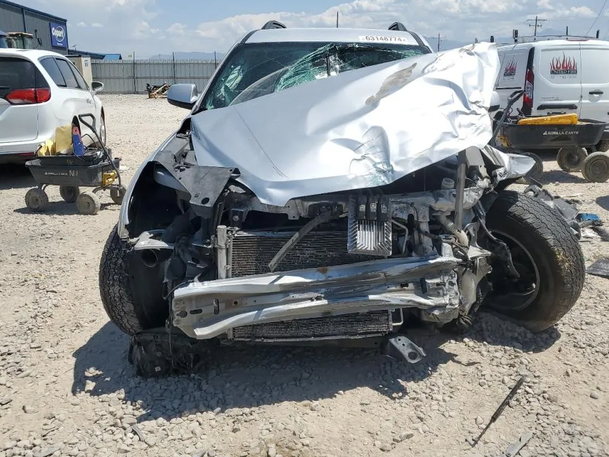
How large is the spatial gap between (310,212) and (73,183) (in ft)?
15.7

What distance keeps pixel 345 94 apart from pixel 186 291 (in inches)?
58.4

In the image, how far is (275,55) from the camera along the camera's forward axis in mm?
4743

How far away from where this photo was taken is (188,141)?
3610 mm

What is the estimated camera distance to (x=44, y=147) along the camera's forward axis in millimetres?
7291

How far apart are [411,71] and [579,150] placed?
6082 mm

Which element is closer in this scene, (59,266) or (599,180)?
(59,266)

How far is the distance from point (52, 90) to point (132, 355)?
6089 millimetres

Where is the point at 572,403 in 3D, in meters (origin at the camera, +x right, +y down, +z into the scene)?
(1.39, 0.91, 3.06)

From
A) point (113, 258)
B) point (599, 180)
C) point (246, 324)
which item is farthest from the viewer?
point (599, 180)

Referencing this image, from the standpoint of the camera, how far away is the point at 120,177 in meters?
7.48

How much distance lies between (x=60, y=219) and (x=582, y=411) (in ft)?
19.1

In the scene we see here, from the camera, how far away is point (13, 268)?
5.29 metres

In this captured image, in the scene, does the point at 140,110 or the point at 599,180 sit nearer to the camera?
the point at 599,180

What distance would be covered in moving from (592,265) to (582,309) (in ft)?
3.43

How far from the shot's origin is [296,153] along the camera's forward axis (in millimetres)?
3087

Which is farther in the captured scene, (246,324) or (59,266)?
(59,266)

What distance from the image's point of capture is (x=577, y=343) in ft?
12.0

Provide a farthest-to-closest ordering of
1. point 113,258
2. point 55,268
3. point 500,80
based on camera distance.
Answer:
point 500,80
point 55,268
point 113,258

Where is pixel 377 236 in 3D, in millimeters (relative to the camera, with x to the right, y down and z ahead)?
(360, 37, 2911)

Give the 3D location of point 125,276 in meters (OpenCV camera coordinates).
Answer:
(-1.02, 0.27, 3.45)

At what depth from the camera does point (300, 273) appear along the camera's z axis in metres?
2.95

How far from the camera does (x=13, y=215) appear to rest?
23.2 ft
